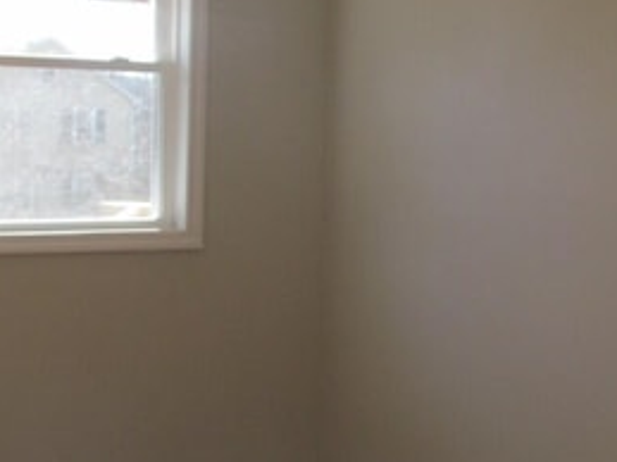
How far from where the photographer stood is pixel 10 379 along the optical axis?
394 cm

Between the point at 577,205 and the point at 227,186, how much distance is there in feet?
4.58

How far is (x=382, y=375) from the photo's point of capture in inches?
163

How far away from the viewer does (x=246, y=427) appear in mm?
4333

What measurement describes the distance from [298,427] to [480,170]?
51.1 inches

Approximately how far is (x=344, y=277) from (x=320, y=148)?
467 millimetres

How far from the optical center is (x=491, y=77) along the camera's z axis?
358cm

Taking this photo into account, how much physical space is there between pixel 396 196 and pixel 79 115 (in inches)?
42.2

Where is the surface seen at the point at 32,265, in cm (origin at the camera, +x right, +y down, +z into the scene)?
(-87, 11, 394)

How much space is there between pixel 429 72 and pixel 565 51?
65cm

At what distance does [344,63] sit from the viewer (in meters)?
4.29

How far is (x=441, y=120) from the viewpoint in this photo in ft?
12.5

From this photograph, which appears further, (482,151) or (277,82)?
(277,82)

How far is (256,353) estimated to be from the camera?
433cm

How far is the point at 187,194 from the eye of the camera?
4.16 metres

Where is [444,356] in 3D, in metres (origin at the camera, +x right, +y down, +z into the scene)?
(0.42, 0.39, 3.83)

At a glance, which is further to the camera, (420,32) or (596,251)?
(420,32)

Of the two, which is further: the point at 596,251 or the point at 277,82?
the point at 277,82

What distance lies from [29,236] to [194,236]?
0.55m

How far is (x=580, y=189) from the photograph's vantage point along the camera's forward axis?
3.25 meters

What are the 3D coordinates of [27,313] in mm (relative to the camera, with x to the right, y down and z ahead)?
(-881, 257, 3950)
